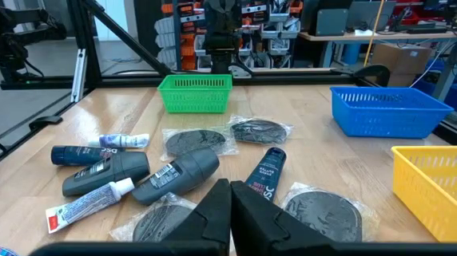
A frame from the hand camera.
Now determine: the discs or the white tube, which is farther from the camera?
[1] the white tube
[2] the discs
2
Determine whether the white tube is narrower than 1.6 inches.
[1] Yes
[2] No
1
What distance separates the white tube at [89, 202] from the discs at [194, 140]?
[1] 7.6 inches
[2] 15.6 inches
1
